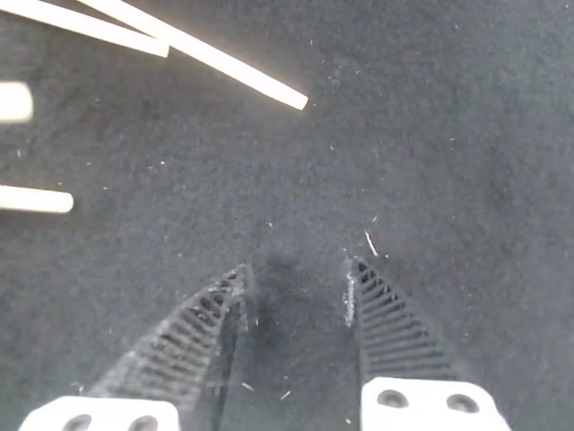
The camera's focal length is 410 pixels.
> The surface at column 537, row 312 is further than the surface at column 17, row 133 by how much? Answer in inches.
0.9 in
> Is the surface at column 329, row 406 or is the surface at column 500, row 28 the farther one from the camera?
the surface at column 500, row 28
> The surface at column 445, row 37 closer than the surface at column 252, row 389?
no
